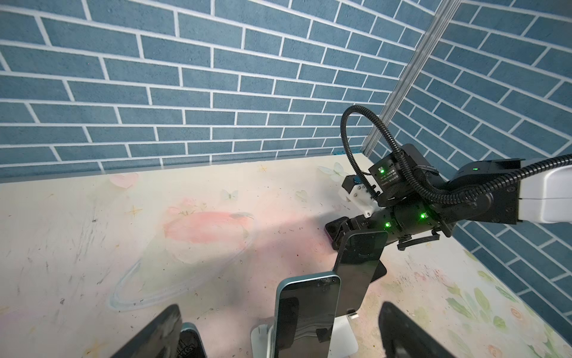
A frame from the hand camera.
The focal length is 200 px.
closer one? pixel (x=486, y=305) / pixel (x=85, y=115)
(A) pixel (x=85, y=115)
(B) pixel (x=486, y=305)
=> A
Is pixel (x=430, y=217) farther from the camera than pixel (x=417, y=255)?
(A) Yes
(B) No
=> B
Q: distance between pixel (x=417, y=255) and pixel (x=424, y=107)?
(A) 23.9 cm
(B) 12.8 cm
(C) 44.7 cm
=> C
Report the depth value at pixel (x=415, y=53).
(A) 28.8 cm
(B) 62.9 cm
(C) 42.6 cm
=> B
